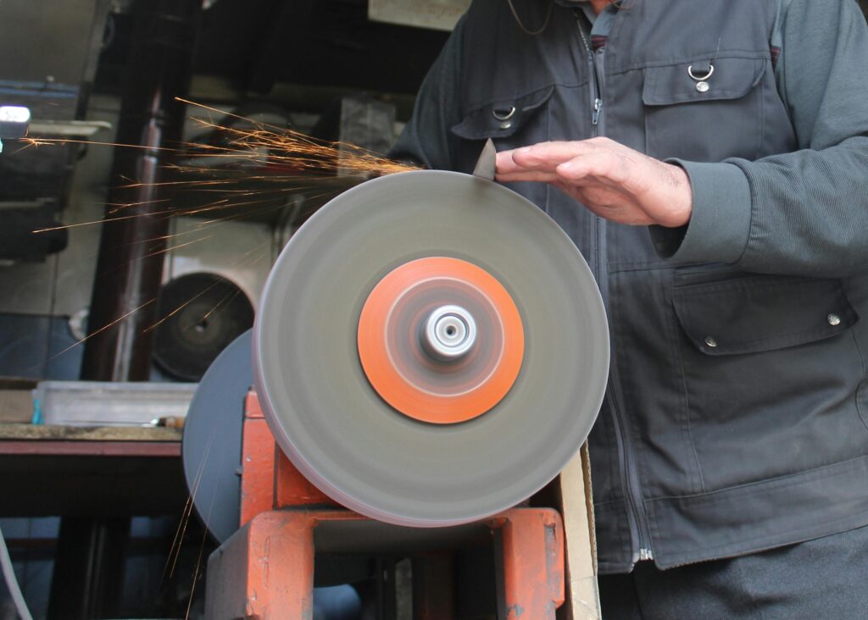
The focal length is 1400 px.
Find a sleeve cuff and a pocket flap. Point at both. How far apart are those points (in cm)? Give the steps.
Sleeve cuff: pixel (710, 217), depth ≈ 122.8 cm
Pocket flap: pixel (761, 312), depth ≈ 134.3 cm
Gap across the image ≈ 11.1 cm
Depth gap = 134.3 - 122.8 = 11.5 cm
Total distance = sqrt(gap across the image^2 + depth gap^2) = sqrt(11.1^2 + 11.5^2) = 16.0 cm
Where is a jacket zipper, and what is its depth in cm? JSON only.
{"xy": [602, 280], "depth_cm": 138.3}
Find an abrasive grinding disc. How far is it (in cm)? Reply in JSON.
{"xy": [430, 348], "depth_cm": 120.2}
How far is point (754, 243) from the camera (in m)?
1.243
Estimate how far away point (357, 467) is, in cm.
118.3
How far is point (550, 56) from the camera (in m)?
1.492
